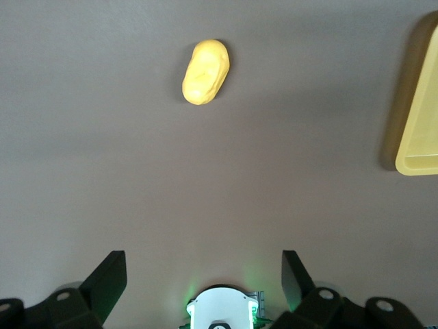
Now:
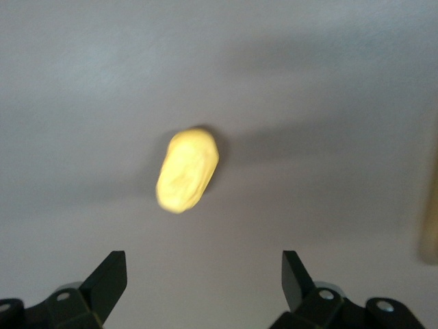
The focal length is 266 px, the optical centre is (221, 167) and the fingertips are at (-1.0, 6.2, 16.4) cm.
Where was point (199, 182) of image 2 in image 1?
[215, 80]
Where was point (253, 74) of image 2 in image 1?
out of view
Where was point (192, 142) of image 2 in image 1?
[211, 48]
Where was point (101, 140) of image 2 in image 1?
[140, 48]
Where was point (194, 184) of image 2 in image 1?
[212, 81]
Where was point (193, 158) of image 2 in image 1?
[212, 60]
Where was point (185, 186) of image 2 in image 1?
[205, 81]
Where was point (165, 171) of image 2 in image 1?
[190, 70]
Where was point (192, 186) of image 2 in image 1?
[210, 82]
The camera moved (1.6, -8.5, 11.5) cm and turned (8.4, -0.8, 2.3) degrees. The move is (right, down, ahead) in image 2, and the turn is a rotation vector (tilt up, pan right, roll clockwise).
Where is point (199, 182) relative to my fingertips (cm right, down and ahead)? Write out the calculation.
In image 1: (215, 80)
Lens distortion: small
With the camera's turn undone = (215, 80) rotated by (-8.4, 0.8, -2.3) degrees = (216, 122)
Parallax in y = 122 - 182 = -60 px
Pixels from centre = 122 - 167 = -45 px
Depth = (focal length * move down - pixels from centre * move ahead) / parallax = (266 * (-8.5) - (-45) * 11.5) / (-60) = (-2261 - (-517.5)) / (-60) = -1743.5 / (-60) = 29.1 cm
Right of the camera = (x - centre x) * depth / focal length = (199 - 221) * 29.1 / 266 = -2.4 cm
Down from the camera = (y - centre y) * depth / focal length = (182 - 167) * 29.1 / 266 = 1.6 cm
From the fingertips = (right, down, depth) - fingertips = (-2.4, 1.6, 29.1) - (-1.0, 6.2, 16.4) = (-1.4, -4.6, 12.7) cm
Would closing now pinch that exact spot? no
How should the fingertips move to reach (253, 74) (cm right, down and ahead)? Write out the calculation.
In image 1: out of view, so can't triangulate
Estimated depth: about 28.5 cm
Right of the camera = (x - centre x) * depth / focal length = (253 - 221) * 28.5 / 266 = 3.4 cm
Down from the camera = (y - centre y) * depth / focal length = (74 - 167) * 28.5 / 266 = -10.0 cm
From the fingertips = (right, down, depth) - fingertips = (3.4, -10.0, 28.5) - (-1.0, 6.2, 16.4) = (4.4, -16.2, 12.1) cm
Would closing now pinch that exact spot? no
